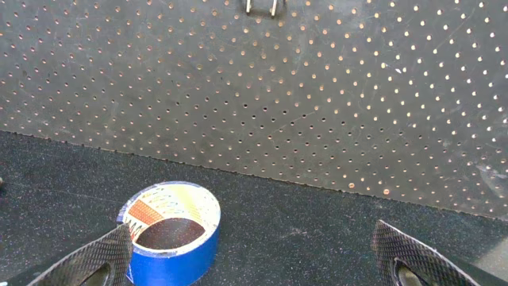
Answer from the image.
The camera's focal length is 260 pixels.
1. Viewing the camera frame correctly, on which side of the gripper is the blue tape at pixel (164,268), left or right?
left
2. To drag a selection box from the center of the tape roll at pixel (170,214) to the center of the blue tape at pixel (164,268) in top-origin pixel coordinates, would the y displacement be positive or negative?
positive
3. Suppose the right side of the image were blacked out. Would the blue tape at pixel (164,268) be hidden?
no
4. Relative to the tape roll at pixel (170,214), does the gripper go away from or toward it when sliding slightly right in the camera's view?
away from
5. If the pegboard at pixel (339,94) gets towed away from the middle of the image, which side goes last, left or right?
left
